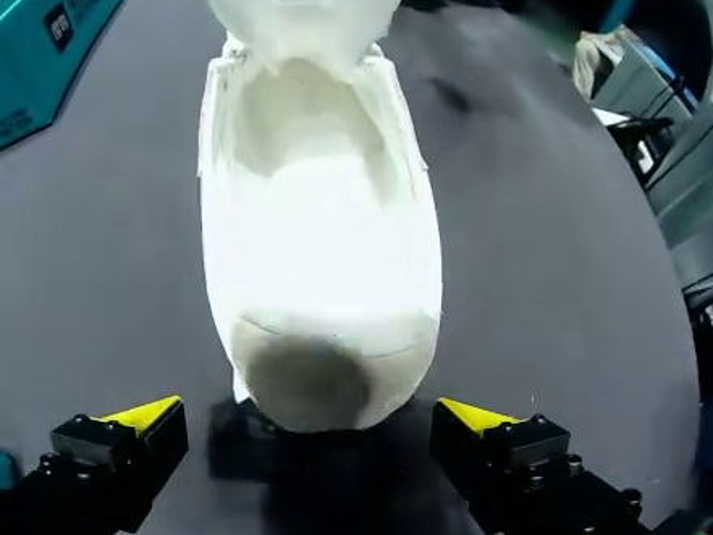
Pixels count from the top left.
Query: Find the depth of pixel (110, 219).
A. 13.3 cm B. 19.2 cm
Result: B
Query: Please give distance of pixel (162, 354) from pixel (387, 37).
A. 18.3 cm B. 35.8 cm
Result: B
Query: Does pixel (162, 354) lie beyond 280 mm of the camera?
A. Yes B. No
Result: B
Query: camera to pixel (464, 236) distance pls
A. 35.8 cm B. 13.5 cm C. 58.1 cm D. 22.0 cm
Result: D
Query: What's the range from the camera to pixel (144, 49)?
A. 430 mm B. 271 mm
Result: B
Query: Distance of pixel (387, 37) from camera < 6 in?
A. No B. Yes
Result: A
